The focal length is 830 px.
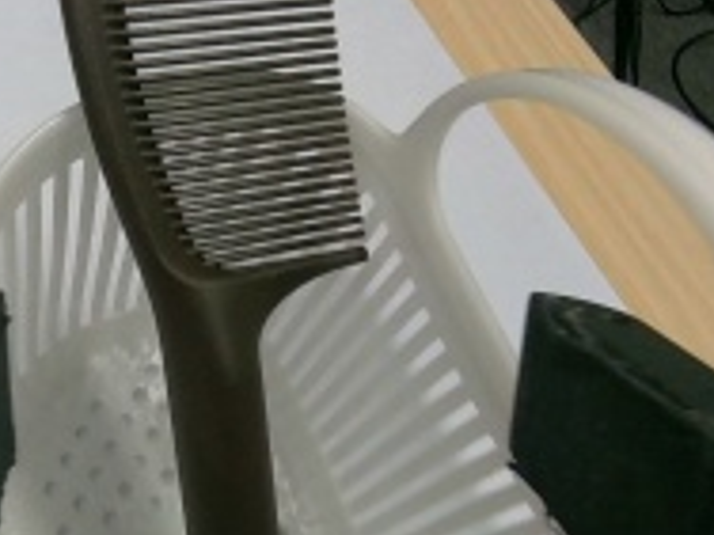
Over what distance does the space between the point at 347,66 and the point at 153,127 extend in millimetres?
236

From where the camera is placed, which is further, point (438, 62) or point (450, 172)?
point (438, 62)

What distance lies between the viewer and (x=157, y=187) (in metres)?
0.08

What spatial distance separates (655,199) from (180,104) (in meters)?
0.29

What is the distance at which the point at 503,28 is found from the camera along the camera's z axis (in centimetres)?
36.5

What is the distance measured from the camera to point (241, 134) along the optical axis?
0.278 feet

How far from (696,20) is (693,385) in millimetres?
1619

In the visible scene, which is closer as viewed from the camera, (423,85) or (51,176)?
(51,176)

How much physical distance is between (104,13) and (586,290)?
238mm

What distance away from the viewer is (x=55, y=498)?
18.9cm

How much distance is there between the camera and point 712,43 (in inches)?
60.26

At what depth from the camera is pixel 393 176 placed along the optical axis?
0.17 metres

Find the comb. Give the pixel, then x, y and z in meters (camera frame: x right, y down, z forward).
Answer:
[218,130], at (-0.014, -0.014, 0.084)

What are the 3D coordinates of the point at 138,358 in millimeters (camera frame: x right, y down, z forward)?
(-58, 24, 214)

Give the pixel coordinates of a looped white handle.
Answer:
[704, 225]

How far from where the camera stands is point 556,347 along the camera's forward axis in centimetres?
9.4

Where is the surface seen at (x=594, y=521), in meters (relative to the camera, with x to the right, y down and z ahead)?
(0.024, 0.026, 0.089)

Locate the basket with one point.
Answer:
(453, 487)

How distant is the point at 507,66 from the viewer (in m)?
0.35

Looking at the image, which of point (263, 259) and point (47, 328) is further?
point (47, 328)
